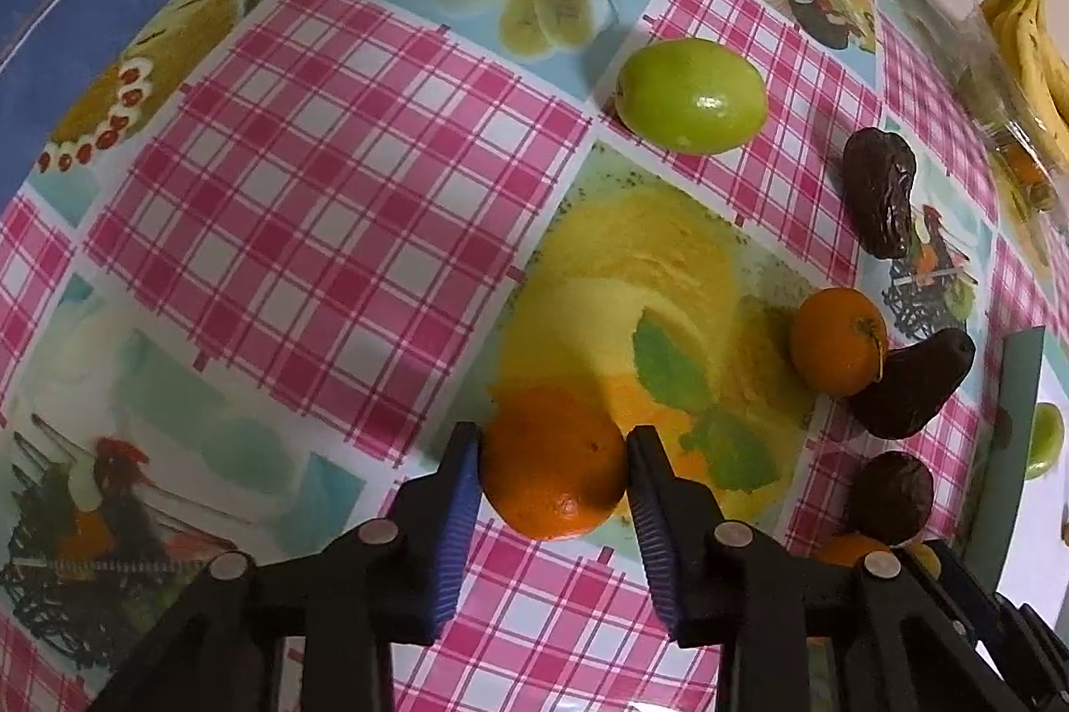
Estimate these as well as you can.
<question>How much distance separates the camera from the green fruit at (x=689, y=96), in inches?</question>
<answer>~5.3 inches.</answer>
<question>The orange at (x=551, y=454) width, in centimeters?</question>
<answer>~3.2 centimeters.</answer>
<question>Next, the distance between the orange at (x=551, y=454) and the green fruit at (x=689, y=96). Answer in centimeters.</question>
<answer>~10.6 centimeters.</answer>
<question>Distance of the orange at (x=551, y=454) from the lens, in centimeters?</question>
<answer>~10.0 centimeters.</answer>
